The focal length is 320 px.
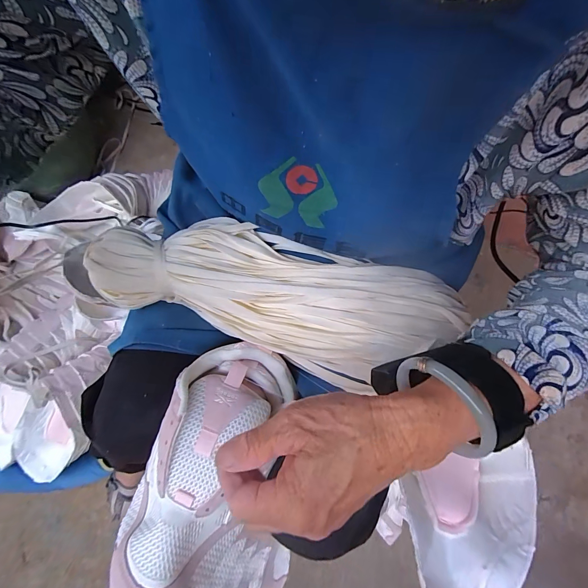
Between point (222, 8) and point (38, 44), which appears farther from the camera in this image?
point (38, 44)

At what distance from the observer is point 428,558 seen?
0.311 m

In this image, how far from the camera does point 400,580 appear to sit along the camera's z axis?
638 millimetres

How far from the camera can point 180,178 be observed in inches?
15.38

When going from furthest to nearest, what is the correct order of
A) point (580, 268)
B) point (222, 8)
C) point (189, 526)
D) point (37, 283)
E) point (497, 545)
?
point (37, 283)
point (497, 545)
point (189, 526)
point (580, 268)
point (222, 8)

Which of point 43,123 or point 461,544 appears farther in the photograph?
point 461,544

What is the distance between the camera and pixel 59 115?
0.276 meters

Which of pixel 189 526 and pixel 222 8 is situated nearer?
pixel 222 8

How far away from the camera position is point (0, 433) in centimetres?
67.9

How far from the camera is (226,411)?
11.56 inches

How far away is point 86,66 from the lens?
10.88 inches

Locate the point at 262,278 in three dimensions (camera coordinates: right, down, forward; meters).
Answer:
(-0.031, -0.015, 0.317)

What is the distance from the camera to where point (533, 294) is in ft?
0.778

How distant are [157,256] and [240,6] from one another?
213 millimetres

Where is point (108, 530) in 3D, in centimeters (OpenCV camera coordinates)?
(-38.8, 49.5, 68.5)

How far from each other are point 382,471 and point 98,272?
0.979 feet

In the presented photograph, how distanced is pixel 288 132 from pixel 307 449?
19.9 cm

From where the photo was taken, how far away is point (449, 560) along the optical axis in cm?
33.1

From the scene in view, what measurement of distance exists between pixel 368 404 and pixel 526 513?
0.299 m

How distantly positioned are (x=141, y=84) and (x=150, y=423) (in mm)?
299

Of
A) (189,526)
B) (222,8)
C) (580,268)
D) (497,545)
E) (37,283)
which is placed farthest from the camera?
(37,283)

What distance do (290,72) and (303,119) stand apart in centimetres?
2.8

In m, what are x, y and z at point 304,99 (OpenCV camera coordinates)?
(0.006, -0.117, 0.194)
